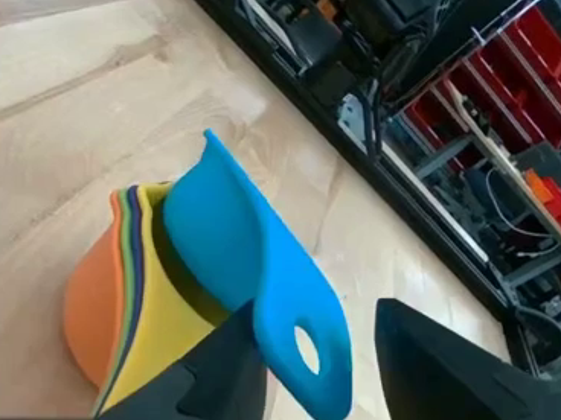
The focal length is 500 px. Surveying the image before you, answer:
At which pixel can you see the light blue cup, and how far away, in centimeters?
(227, 244), 13.7 centimeters

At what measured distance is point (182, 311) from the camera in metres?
0.144

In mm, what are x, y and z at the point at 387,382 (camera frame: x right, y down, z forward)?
(21, 34, 95)

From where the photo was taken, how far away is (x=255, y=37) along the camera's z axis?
1.666 ft

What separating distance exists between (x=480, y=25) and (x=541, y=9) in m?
0.467

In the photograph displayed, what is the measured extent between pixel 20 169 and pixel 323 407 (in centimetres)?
18.6

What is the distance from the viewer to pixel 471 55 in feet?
12.014

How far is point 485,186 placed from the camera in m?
3.440

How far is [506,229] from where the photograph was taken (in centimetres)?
347.3

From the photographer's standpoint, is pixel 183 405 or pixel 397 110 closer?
pixel 183 405

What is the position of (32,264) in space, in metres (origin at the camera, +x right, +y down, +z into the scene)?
(-0.099, 0.022, 0.193)

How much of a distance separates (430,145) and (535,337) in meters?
3.331

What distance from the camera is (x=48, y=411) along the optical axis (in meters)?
0.163

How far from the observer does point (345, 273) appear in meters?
0.384

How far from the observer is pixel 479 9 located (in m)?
3.648

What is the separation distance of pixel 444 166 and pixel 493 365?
3845mm

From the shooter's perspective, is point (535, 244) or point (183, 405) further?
point (535, 244)

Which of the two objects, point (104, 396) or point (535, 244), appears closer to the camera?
point (104, 396)
